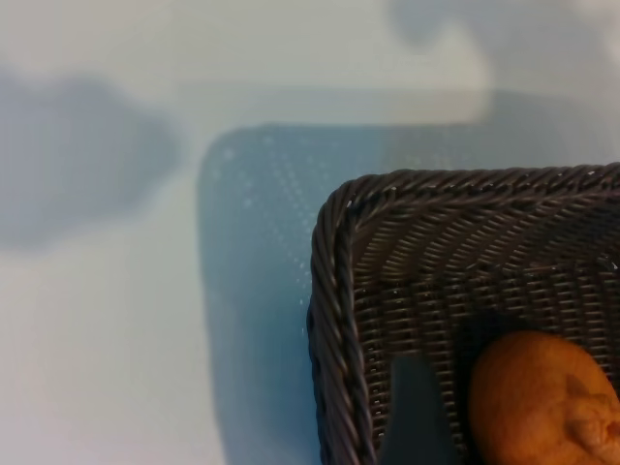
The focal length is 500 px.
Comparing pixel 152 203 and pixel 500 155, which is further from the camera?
pixel 500 155

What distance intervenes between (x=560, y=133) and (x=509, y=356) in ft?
0.338

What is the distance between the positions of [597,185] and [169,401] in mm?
130

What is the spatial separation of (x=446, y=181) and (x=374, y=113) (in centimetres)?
5.5

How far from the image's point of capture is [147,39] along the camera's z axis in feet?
0.489

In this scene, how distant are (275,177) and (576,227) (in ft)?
0.314

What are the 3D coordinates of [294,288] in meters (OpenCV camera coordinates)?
(-0.006, 0.021, 0.150)

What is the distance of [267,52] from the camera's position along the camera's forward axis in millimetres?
164

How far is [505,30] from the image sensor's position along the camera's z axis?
207 mm

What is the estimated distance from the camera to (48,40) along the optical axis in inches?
5.44

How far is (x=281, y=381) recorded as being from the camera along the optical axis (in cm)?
14.3

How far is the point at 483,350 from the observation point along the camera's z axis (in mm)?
160

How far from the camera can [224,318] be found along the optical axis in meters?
0.140

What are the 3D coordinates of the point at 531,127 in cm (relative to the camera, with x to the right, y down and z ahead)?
(8.6, -3.7, 20.1)

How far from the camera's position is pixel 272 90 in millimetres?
162

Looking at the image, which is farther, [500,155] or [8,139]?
[500,155]
